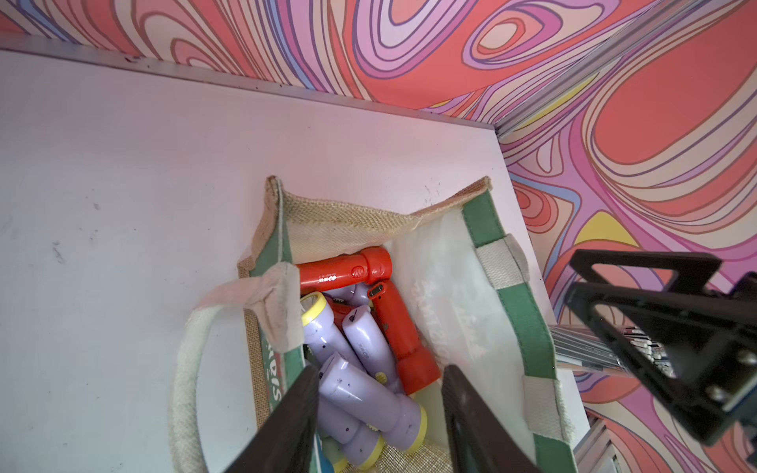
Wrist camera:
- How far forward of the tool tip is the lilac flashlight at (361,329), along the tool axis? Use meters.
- 0.159 m
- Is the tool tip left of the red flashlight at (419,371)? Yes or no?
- yes
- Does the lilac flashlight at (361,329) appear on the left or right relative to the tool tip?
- left
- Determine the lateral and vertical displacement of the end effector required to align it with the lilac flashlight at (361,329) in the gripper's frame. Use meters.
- left: 0.019 m and down: 0.139 m
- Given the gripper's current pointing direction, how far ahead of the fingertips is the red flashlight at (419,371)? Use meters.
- 0.137 m
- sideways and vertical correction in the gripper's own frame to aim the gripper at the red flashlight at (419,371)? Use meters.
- right: 0.046 m and down: 0.178 m
